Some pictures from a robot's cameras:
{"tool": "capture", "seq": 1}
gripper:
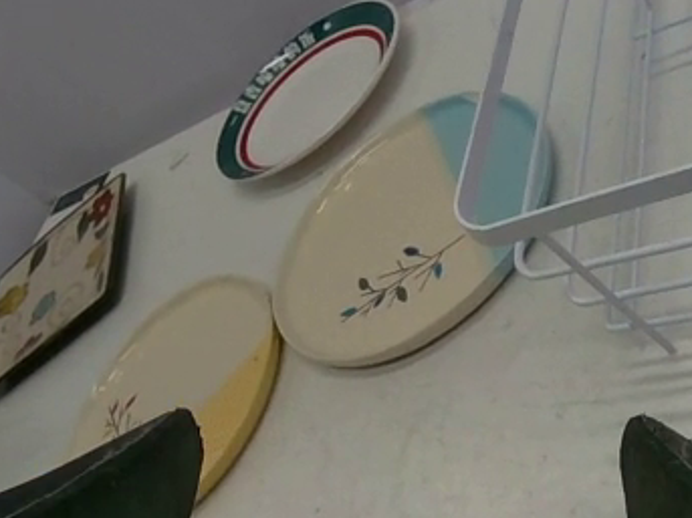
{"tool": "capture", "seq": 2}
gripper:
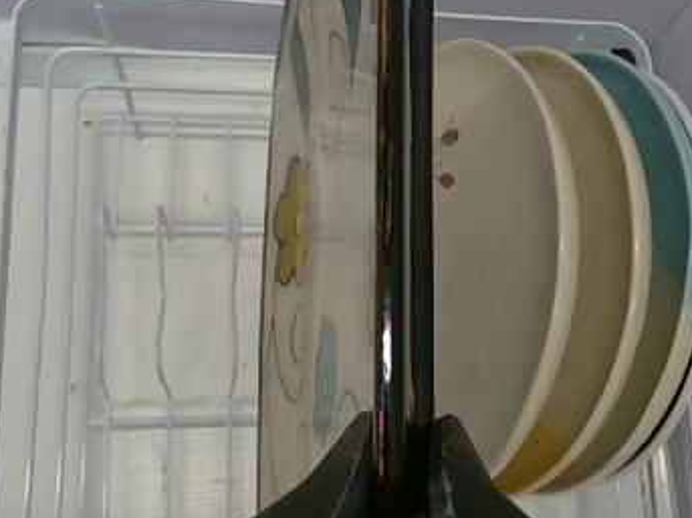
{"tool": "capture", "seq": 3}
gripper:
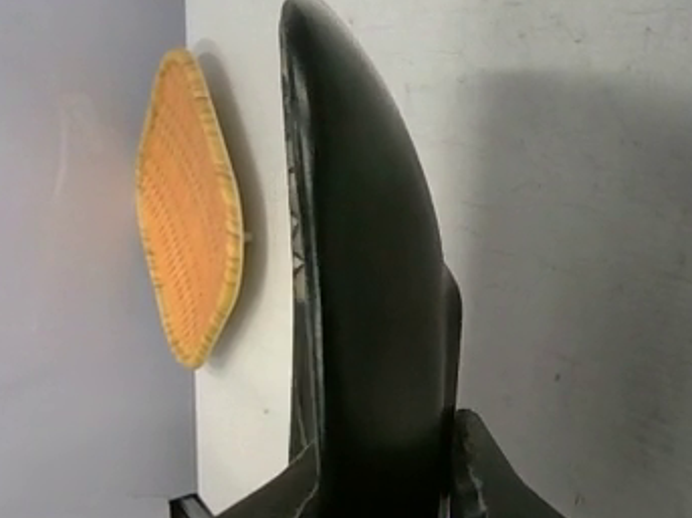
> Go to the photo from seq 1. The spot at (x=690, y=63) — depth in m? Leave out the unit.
0.429
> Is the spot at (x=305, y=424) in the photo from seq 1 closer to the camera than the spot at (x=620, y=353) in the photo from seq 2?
No.
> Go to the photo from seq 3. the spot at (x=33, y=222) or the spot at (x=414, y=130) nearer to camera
spot at (x=414, y=130)
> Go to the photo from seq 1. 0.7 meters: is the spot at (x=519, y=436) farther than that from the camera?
No.
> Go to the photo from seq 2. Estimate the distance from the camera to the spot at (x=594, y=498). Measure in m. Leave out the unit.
0.450
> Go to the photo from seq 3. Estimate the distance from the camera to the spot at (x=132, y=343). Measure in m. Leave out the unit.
0.715
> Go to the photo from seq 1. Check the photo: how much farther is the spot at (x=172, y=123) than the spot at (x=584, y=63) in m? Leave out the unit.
0.443
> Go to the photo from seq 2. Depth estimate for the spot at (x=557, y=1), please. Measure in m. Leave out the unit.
0.494
